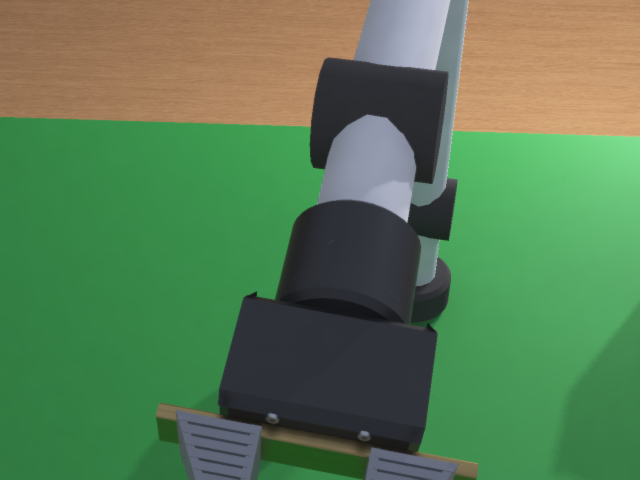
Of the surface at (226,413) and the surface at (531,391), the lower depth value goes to the surface at (226,413).
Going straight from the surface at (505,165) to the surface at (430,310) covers 25.7cm.
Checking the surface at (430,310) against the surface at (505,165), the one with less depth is the surface at (430,310).
